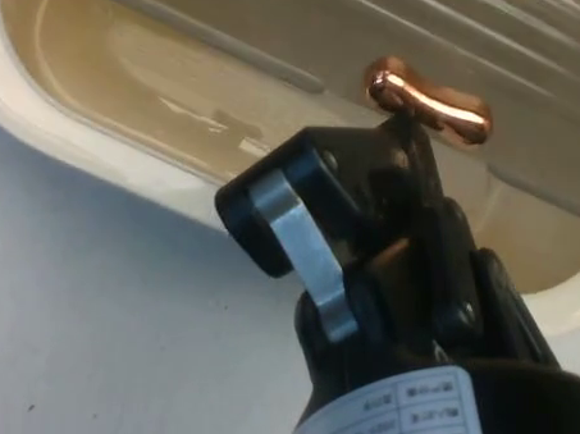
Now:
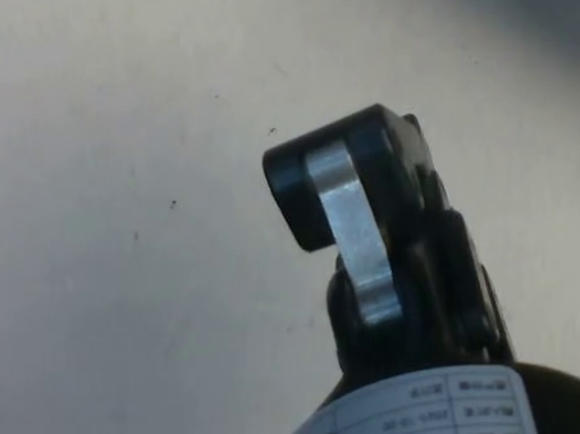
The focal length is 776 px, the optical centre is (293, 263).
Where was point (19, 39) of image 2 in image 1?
out of view
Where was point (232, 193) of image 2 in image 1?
out of view
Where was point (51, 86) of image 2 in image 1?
out of view
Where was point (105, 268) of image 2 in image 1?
out of view
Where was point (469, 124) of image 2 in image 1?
[230, 366]
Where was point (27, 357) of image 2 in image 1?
out of view
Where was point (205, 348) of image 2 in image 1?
out of view
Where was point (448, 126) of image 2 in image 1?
[210, 371]
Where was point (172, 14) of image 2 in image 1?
out of view
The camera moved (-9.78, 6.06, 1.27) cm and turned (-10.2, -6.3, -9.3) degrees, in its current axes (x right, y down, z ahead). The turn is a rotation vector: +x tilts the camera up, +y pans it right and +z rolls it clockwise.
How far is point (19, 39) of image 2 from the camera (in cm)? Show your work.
In image 1: out of view, so can't triangulate
Depth: about 45.4 cm
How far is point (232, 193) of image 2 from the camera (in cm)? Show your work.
In image 1: out of view, so can't triangulate
Depth: about 49.2 cm
